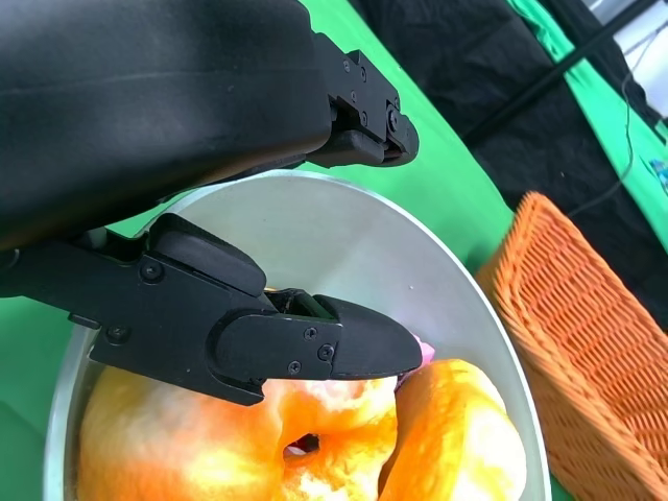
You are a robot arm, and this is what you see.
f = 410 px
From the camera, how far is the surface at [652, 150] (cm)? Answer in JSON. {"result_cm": 82.0}
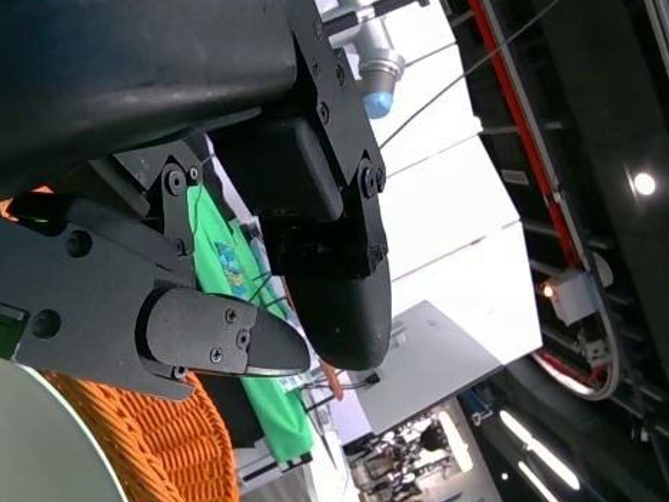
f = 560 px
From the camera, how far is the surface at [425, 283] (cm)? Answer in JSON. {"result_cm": 210.3}
